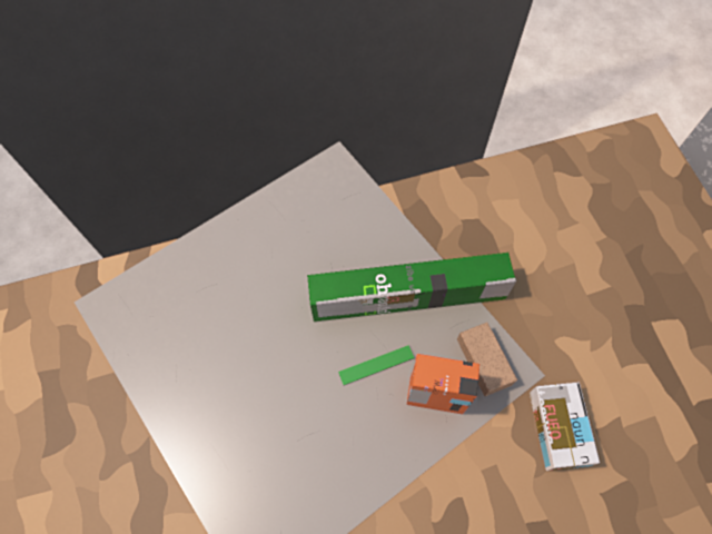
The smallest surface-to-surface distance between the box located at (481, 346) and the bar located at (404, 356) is 4.7 cm.
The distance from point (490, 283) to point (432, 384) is 12.5 cm.
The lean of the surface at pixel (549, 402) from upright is 90°.
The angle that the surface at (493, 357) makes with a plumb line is 90°.
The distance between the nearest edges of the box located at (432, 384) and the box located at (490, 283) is 6.6 cm.
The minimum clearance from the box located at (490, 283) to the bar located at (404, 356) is 3.6 cm.
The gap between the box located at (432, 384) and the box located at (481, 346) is 1.2 cm.
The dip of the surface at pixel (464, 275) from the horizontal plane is 0°.
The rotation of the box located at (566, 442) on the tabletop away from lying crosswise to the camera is 84°.
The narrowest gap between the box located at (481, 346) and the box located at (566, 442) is 1.7 cm.
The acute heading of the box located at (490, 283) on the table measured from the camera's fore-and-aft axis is 84°.
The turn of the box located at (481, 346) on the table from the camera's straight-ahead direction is 21°.
